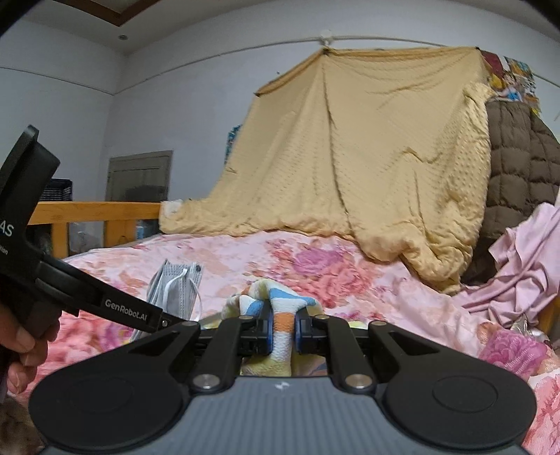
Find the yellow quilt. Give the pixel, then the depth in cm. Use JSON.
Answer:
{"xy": [368, 168], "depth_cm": 93.6}

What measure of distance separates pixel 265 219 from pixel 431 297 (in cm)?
58.2

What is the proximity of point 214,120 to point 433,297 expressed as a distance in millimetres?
1537

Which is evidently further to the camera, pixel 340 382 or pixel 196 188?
pixel 196 188

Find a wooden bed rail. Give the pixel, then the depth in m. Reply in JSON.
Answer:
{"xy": [98, 214], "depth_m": 0.612}

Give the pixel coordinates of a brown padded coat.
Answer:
[522, 158]

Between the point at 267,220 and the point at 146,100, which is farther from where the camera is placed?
the point at 146,100

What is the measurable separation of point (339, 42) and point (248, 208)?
1132 mm

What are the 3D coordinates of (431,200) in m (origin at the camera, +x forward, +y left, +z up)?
(0.768, -0.501, 0.145)

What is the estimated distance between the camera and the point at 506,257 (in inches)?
16.59

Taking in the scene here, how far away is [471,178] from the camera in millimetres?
577

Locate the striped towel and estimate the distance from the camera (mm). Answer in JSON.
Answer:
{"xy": [280, 308], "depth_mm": 120}

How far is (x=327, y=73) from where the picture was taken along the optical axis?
112.8 centimetres

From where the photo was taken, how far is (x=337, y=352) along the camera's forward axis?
0.07 meters

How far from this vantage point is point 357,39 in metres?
1.10

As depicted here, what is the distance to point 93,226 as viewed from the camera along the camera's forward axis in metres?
2.00

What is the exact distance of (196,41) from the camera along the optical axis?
1.51 metres

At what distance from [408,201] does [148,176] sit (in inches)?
69.18

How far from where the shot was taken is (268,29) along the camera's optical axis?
128.6 centimetres

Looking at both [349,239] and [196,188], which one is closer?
[349,239]

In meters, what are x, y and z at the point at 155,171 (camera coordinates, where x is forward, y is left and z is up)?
(1.706, 0.941, 0.534)
